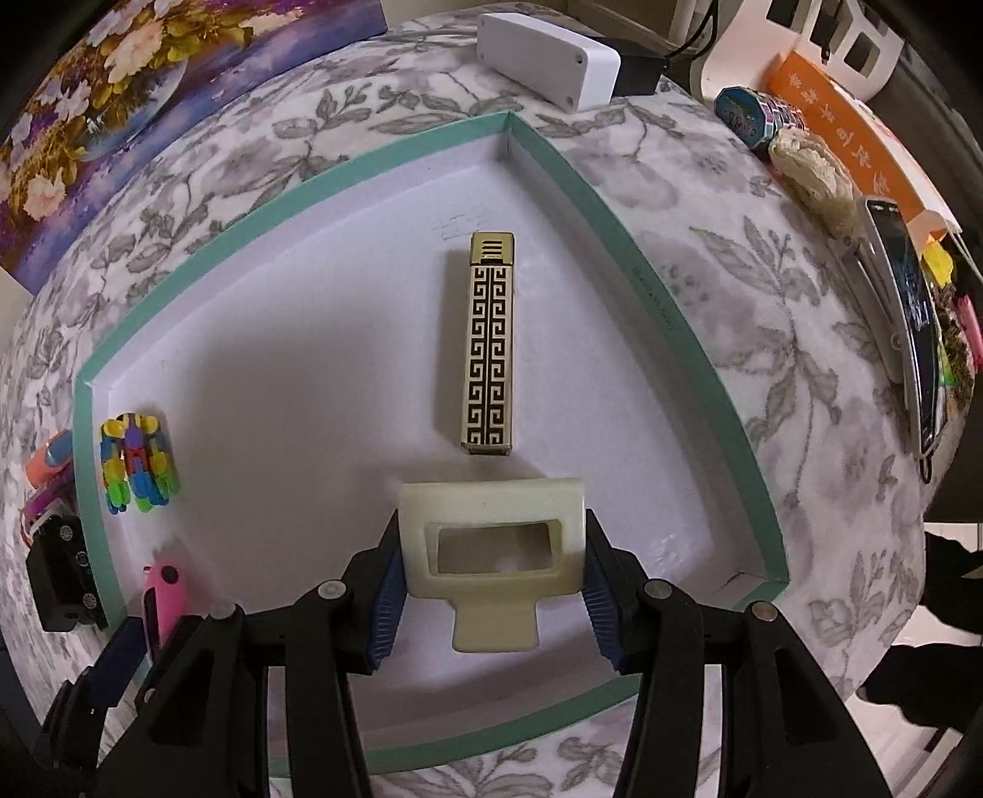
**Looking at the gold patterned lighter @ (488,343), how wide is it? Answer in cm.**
1.5 centimetres

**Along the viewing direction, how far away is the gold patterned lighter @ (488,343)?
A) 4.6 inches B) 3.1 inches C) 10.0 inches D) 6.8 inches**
A) 4.6 inches

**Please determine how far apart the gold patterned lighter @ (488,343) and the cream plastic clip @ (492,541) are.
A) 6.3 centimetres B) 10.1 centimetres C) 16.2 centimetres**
A) 6.3 centimetres

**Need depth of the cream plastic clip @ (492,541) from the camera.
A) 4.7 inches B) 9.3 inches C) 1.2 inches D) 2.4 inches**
A) 4.7 inches

